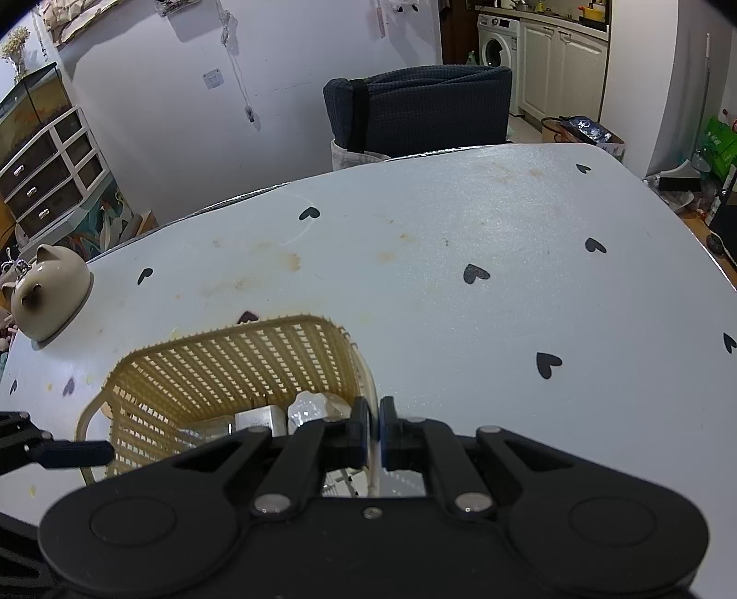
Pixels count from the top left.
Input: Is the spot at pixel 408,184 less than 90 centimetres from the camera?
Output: yes
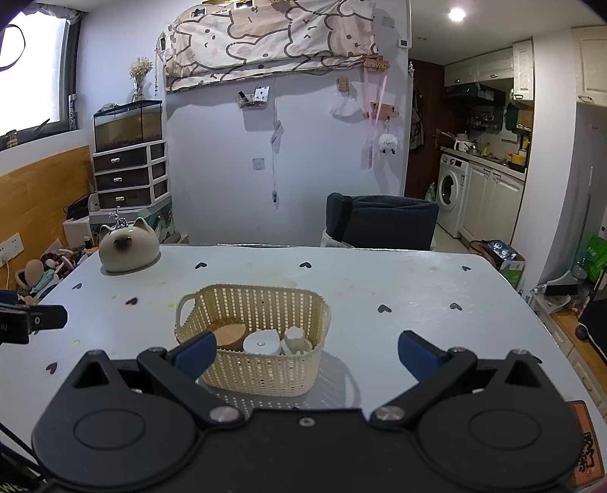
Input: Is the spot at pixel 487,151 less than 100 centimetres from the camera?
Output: no
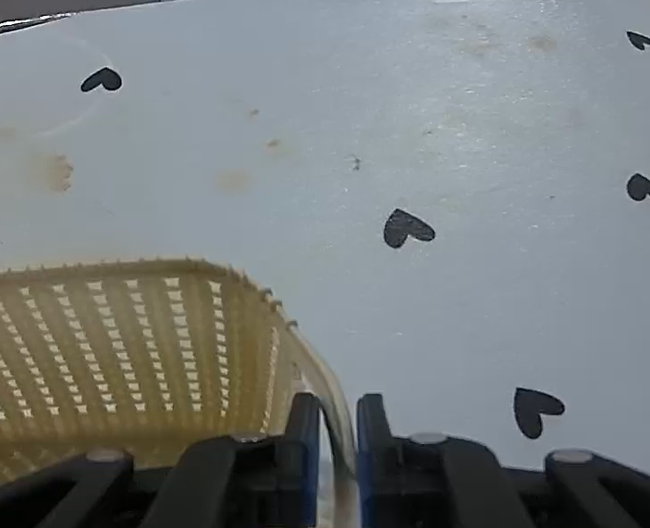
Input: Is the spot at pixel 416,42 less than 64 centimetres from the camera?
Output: yes
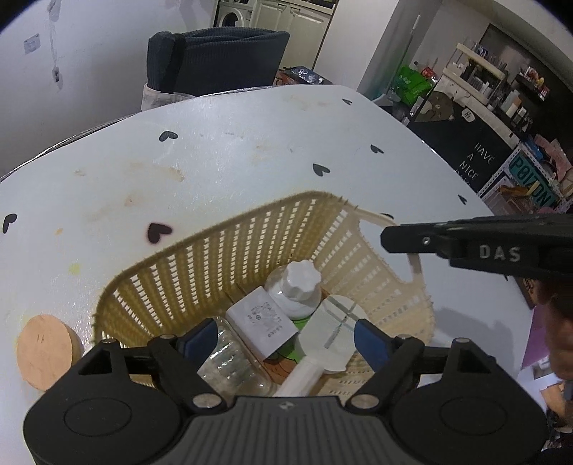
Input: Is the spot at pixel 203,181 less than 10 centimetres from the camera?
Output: no
